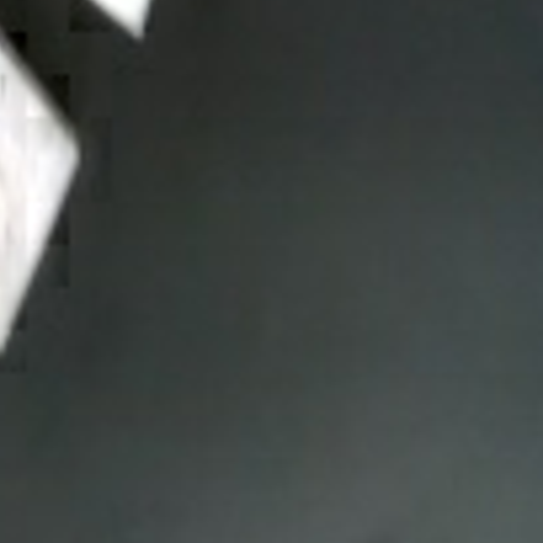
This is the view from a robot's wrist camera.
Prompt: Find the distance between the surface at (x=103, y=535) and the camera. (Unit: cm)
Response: 22.0

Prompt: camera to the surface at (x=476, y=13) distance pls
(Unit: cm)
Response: 23.1

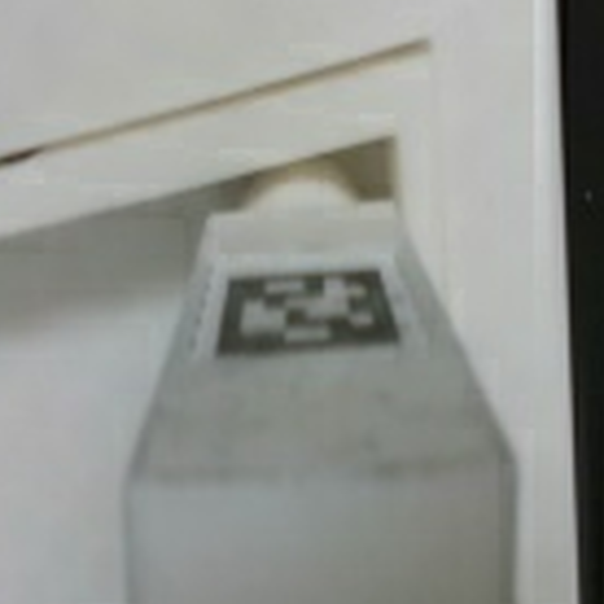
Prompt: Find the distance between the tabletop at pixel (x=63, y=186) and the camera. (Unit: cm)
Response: 11.6

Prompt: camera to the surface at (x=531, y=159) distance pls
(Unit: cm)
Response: 11.6

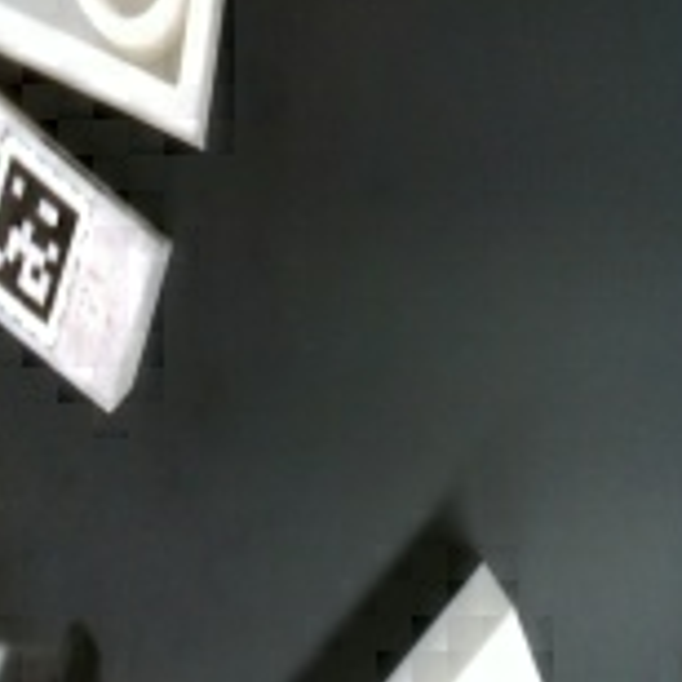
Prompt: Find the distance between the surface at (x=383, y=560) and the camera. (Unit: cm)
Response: 23.9

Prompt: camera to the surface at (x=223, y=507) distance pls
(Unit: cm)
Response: 23.3

